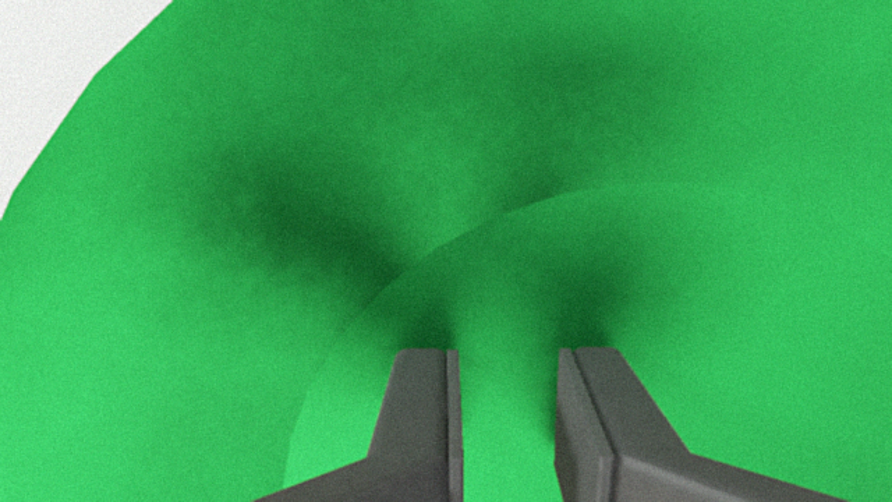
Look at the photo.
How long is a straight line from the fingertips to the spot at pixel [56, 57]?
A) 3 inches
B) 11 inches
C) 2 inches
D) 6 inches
A) 3 inches
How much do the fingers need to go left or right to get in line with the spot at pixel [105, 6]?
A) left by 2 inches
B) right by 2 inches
A) left by 2 inches
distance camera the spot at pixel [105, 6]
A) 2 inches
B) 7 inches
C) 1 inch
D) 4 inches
D) 4 inches
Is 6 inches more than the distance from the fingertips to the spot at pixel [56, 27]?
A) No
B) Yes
B) Yes
